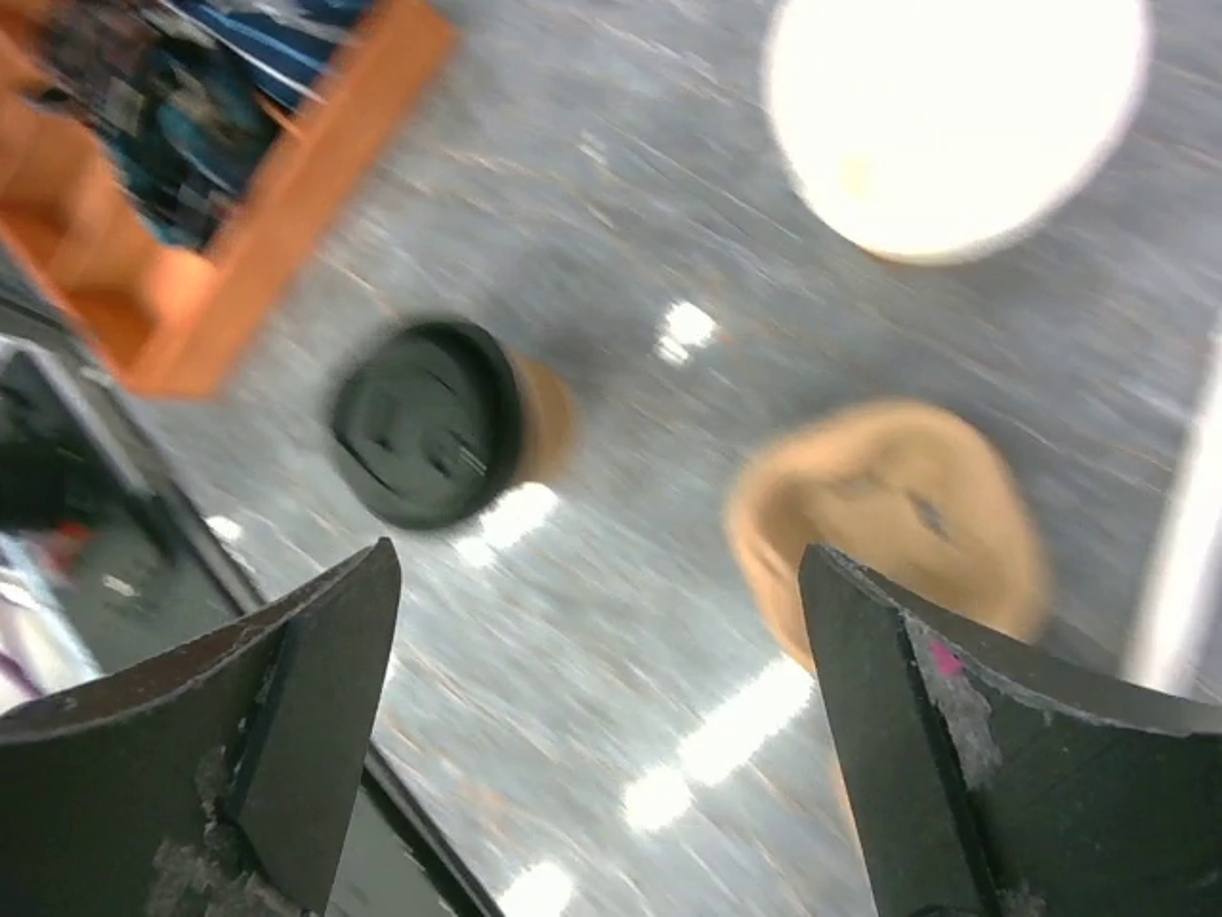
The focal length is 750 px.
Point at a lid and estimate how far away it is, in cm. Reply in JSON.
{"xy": [426, 419], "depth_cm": 28.0}
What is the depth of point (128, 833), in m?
0.066
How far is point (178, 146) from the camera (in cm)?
35.4
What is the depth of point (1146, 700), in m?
0.074
